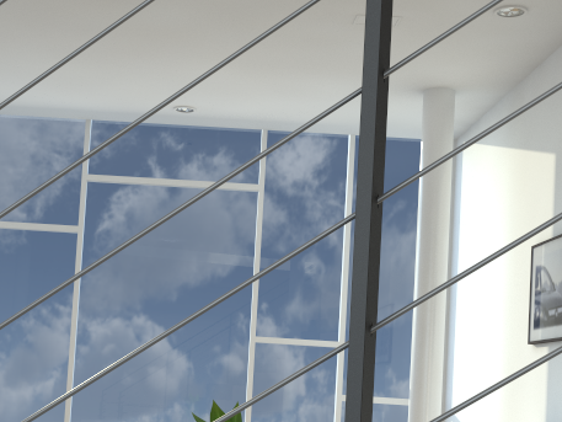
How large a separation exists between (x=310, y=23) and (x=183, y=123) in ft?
6.04

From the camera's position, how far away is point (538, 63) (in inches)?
194

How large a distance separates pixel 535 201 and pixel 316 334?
1.74 metres

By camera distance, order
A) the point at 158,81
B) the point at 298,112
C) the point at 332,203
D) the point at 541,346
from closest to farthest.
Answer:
the point at 541,346 → the point at 158,81 → the point at 298,112 → the point at 332,203

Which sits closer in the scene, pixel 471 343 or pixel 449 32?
pixel 449 32

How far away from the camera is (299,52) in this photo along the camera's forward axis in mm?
4873

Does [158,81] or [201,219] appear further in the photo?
[201,219]

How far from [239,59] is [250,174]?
1347 millimetres

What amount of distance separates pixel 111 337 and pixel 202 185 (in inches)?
39.6

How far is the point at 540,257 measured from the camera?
15.2 ft

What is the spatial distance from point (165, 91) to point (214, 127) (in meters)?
0.76

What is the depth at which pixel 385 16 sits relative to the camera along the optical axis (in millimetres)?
584

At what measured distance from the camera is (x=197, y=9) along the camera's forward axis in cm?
438

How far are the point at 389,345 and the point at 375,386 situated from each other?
247 millimetres

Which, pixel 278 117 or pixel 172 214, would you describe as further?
pixel 278 117

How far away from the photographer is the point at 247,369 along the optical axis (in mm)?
6085

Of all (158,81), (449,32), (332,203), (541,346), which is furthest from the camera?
(332,203)

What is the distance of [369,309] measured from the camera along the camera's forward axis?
553 mm

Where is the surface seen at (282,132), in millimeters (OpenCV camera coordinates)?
(1, -446, 6324)

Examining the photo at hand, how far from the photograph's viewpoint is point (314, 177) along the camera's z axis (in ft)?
20.7

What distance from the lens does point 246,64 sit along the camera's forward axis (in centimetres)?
507

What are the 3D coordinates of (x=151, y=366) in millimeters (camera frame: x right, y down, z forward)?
(-721, 867, 6041)

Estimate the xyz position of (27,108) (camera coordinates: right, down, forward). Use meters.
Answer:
(-1.41, -0.57, 6.01)
